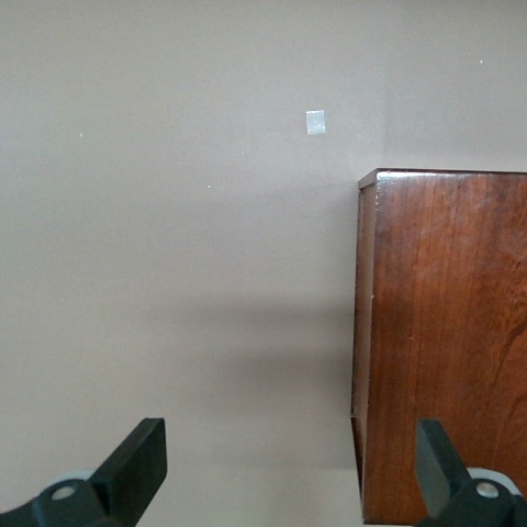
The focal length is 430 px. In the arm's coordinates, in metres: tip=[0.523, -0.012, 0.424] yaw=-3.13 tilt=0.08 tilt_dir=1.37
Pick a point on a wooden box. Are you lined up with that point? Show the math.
Wooden box: pixel (506, 284)
Where the gripper would land: (316, 260)
Gap right in the image ≈ 0.175 m
Gap up in the image ≈ 0.007 m (measured parallel to the ground, though from here the point appears below the landing spot)
Image right, in the arm's axes = (cos(yaw), sin(yaw)) = (cos(-3.13), sin(-3.13)) = (-1.000, -0.012)
Image up, in the arm's axes = (-sin(yaw), cos(yaw)) = (0.012, -1.000)
Move = gap right × image right + gap up × image up = 0.175 × (-1.000, -0.012) + 0.007 × (0.012, -1.000) = (-0.175, -0.009) m
Target = tip + move = (0.523, -0.012) + (-0.175, -0.009) = (0.348, -0.021) m
Distance to move = √((-0.175)² + (-0.009)²) = 0.175 m
Lined up (within 0.02 m)? 0.175 ≥ 0.02, so no
